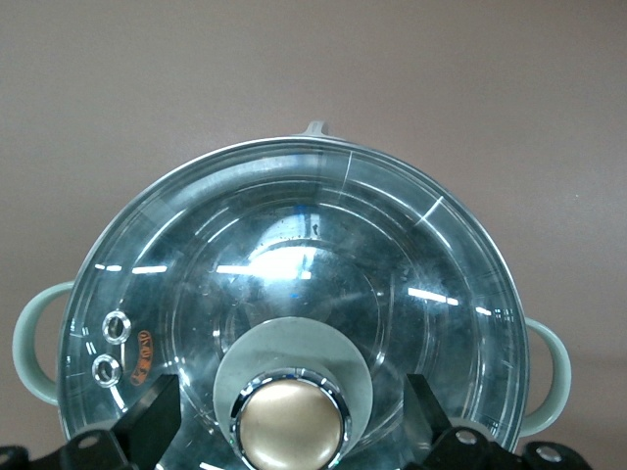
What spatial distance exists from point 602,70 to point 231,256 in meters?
0.361

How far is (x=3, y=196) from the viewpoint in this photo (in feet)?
1.055

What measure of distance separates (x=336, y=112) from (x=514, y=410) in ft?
0.835

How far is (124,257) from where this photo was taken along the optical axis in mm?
187

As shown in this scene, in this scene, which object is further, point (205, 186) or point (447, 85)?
point (447, 85)

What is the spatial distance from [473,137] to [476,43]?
82 millimetres

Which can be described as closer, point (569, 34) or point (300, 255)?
point (300, 255)

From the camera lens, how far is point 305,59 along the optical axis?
32.6 cm

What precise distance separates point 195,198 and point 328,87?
19.1cm

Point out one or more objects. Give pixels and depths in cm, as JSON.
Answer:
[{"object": "tan knob", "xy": [290, 422], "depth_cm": 13.8}]

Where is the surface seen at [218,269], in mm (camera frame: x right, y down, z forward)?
(-54, 17, 208)

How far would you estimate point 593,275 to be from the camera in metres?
0.337

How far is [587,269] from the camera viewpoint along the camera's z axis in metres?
0.337

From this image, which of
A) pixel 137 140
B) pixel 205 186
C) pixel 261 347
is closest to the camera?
pixel 261 347

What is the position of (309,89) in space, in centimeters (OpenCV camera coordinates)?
(-0.6, -12.9, 32.7)

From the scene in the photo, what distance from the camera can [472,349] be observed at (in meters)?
0.208

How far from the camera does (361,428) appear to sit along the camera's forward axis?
0.161 meters

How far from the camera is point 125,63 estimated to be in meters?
0.322
